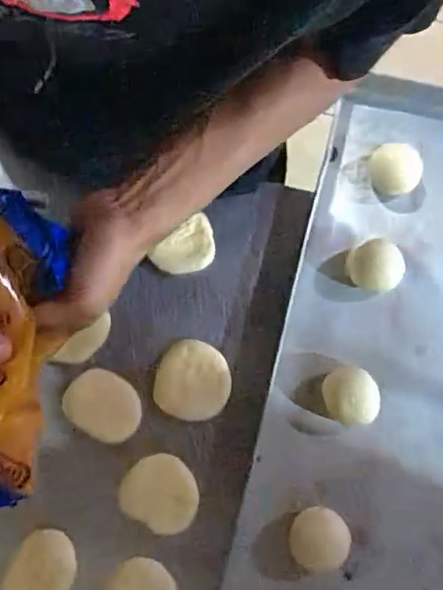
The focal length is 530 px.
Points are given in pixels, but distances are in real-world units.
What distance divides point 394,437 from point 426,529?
0.288 feet

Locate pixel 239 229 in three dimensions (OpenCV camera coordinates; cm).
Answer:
(2.0, -7.4, 59.0)

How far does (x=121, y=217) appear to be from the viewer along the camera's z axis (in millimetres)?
363

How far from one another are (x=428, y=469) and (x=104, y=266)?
37.6cm

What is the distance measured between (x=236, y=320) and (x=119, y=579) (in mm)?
270

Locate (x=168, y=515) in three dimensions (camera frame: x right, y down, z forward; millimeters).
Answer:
(-50, 211, 505)

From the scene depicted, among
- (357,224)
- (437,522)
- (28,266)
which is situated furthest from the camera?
(357,224)

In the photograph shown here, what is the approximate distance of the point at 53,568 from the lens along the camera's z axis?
0.490 metres

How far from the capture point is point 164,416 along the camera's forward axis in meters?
0.539

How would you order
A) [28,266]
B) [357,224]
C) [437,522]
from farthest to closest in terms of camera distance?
[357,224]
[437,522]
[28,266]

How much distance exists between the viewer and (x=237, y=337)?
550mm

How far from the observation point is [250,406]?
0.524m

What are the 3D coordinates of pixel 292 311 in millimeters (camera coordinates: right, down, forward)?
(72, 17, 535)

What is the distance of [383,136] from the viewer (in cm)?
60.6

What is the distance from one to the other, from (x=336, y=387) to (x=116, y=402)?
8.49 inches

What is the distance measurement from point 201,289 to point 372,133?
0.881ft

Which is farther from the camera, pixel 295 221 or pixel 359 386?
pixel 295 221

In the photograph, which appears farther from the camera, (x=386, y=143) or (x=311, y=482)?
(x=386, y=143)

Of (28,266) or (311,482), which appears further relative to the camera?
(311,482)

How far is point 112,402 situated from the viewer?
519 millimetres

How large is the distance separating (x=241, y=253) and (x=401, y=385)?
217mm

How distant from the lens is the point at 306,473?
1.680ft

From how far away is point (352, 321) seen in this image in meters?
0.553
